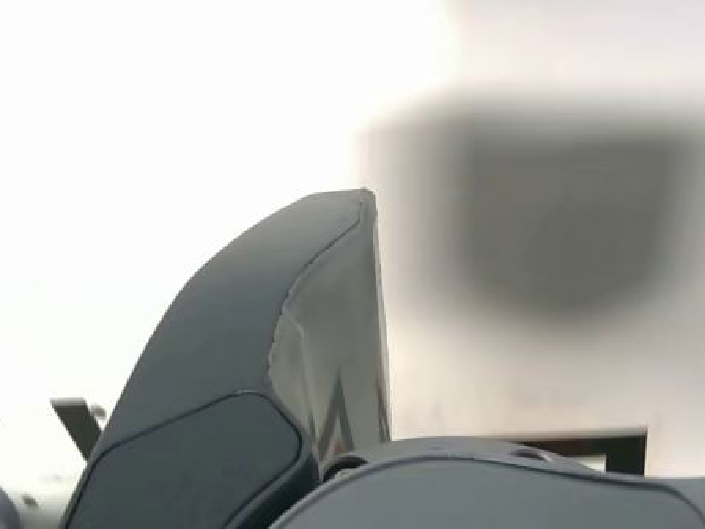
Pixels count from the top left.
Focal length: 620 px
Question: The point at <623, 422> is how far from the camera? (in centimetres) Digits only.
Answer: 27.6

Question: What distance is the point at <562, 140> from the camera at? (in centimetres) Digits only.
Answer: 20.9

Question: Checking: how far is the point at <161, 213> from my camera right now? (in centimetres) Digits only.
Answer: 24.7

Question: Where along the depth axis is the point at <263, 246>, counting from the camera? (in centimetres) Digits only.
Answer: 9.8

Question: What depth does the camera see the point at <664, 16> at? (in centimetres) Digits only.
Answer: 18.4

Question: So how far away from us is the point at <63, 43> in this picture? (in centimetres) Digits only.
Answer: 21.4

